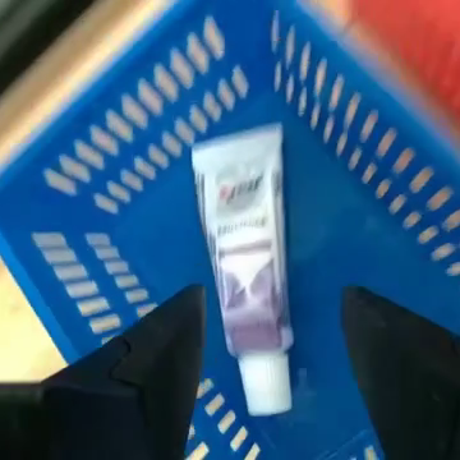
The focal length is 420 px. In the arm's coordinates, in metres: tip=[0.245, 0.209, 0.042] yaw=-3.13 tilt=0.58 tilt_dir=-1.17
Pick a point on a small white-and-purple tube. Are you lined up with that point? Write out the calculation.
Small white-and-purple tube: pixel (245, 267)
Going straight down, the gripper lands at: (290, 306)
Gap right in the image ≈ -0.014 m
Gap up in the image ≈ 0.013 m
Image right, in the arm's axes = (cos(yaw), sin(yaw)) = (cos(-3.13), sin(-3.13)) = (-1.000, -0.012)
Image up, in the arm's axes = (-sin(yaw), cos(yaw)) = (0.012, -1.000)
Move = gap right × image right + gap up × image up = -0.014 × (-1.000, -0.012) + 0.013 × (0.012, -1.000) = (0.014, -0.013) m
New position = tip + move = (0.245, 0.209) + (0.014, -0.013) = (0.259, 0.196) m
Length of the move = √(0.014² + (-0.013)²) = 0.019 m
Lined up (within 0.02 m)? 0.019 < 0.02, so yes
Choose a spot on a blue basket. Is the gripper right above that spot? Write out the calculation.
Blue basket: pixel (427, 267)
Going straight down, the gripper lands at: (290, 306)
Gap right in the image ≈ 0.046 m
Gap up in the image ≈ 0.013 m
Image right, in the arm's axes = (cos(yaw), sin(yaw)) = (cos(-3.13), sin(-3.13)) = (-1.000, -0.012)
Image up, in the arm's axes = (-sin(yaw), cos(yaw)) = (0.012, -1.000)
Move = gap right × image right + gap up × image up = 0.046 × (-1.000, -0.012) + 0.013 × (0.012, -1.000) = (-0.046, -0.014) m
New position = tip + move = (0.245, 0.209) + (-0.046, -0.014) = (0.199, 0.195) m
Length of the move = √((-0.046)² + (-0.014)²) = 0.048 m
Lined up (within 0.02 m)? 0.048 ≥ 0.02, so no
